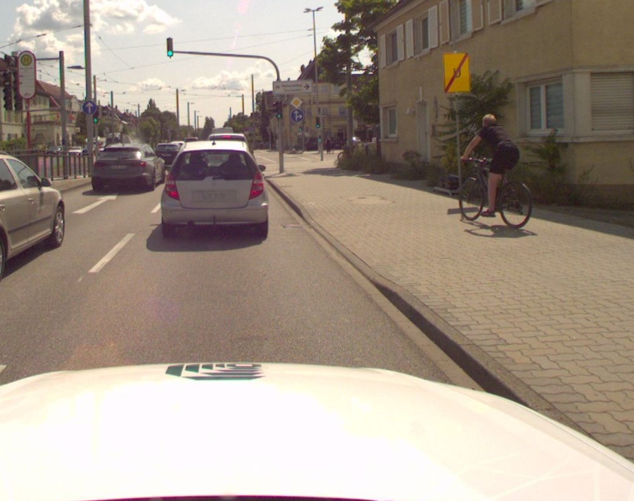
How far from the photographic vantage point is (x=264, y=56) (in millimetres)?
25360

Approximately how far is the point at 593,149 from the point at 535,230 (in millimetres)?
5014

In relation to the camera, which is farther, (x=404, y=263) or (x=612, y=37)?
(x=612, y=37)

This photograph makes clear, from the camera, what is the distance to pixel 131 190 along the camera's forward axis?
699 inches

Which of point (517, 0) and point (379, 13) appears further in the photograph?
point (379, 13)

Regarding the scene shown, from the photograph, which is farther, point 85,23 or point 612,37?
point 85,23

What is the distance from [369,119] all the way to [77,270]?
80.5 ft

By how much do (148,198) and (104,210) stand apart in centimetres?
255

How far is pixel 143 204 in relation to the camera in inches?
547

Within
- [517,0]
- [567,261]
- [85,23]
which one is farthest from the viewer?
[85,23]

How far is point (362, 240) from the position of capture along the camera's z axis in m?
9.05

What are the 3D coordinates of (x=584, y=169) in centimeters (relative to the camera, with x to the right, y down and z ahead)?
(525, -171, 1301)

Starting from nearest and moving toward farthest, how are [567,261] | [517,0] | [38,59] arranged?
1. [567,261]
2. [517,0]
3. [38,59]

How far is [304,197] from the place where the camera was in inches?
578

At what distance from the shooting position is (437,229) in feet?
31.9

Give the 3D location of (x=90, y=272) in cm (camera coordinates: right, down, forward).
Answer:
(-268, 29, 667)

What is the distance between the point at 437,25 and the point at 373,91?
36.2ft

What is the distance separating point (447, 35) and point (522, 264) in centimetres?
1308

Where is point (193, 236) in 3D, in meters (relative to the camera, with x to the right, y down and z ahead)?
(-2.05, -0.20, 9.39)

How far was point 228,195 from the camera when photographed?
9000 millimetres

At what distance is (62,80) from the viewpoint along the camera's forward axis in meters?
18.6

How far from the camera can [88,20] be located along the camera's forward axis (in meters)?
21.7

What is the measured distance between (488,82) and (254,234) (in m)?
9.67
